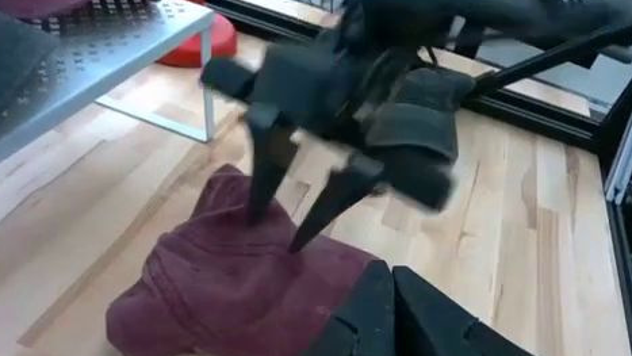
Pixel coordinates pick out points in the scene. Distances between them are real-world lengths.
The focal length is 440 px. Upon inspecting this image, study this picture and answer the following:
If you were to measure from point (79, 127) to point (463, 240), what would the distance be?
17.57 inches

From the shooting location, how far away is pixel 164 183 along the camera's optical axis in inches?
18.65

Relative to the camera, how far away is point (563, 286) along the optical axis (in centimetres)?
43.7

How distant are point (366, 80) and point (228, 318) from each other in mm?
198

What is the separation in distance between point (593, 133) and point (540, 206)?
0.21m

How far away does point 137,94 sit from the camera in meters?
0.58

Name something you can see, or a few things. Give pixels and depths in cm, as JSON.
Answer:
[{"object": "crown", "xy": [279, 230], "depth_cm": 35.2}]

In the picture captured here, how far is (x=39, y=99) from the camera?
300 mm

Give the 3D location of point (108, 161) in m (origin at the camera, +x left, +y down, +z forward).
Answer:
(0.218, -0.016, 0.487)

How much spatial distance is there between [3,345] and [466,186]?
1.572ft

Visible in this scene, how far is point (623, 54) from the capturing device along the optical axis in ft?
2.46

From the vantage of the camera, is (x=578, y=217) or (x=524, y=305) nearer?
(x=524, y=305)

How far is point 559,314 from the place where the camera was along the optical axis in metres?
0.41

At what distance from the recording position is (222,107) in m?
0.58

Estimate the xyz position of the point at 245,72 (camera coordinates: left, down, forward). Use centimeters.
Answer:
(4.6, -7.0, 30.2)

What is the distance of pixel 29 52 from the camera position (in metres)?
0.28

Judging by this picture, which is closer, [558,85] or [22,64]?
[22,64]
